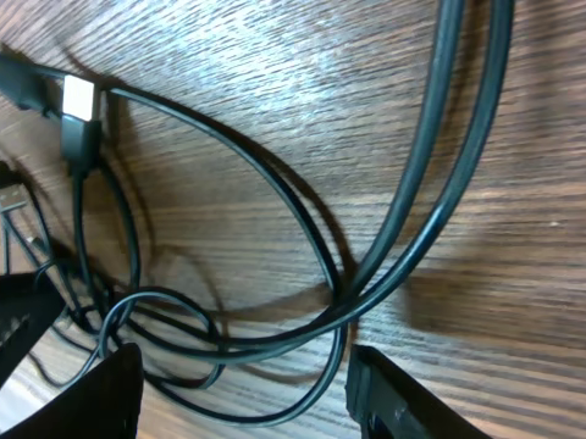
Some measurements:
Input: Work out how far point [20, 142] is from point [241, 46]. (in mm) Tell me briefly.
Output: Point [20, 142] and point [241, 46] are 141 millimetres apart.
Input: Which is the more distant of point [393, 128] and point [76, 351]? Answer in a sentence.
Output: Seen from the camera, of point [393, 128] and point [76, 351] the further one is point [76, 351].
Input: I wonder if point [556, 265] is further away from the camera than point [20, 142].
Output: no
Input: Estimate the camera's range to point [34, 229]. (in mm) Answer in a sentence.
Output: The distance between the camera and point [34, 229] comes out to 201 millimetres.
Input: What's the distance to point [241, 46] from the camera position (mm)? Tell me briefly.
Output: Point [241, 46] has a depth from the camera of 98 millimetres.
